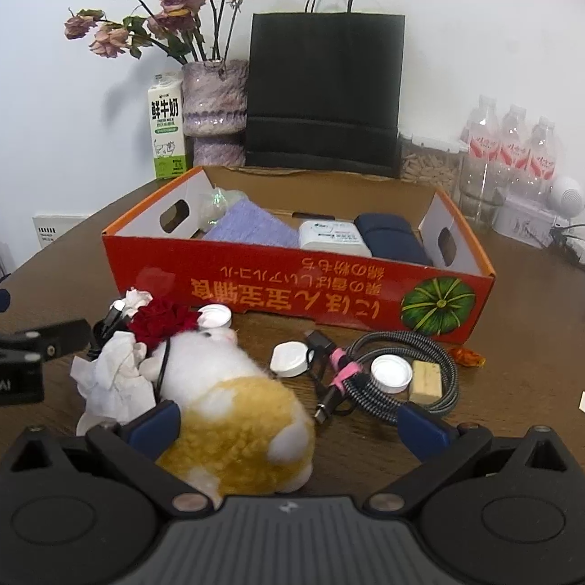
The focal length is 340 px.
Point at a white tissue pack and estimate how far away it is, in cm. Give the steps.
Position in the image: (332, 236)
Edges: (298, 232), (362, 239)
Apparent span = √((362 - 298)² + (239 - 232)²) = 64 px
Physical span ≈ 6.3 cm
Depth = focal length × physical span / apparent span = 340 × 6.3 / 64 = 33.5 cm
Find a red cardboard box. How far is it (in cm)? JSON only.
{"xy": [290, 288], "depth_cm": 25.7}
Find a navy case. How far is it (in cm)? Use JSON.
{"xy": [393, 239], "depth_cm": 33.6}
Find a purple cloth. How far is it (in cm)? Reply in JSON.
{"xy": [251, 225], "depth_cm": 35.2}
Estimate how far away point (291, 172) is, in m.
0.41
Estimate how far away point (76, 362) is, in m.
0.20
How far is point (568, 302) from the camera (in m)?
0.33
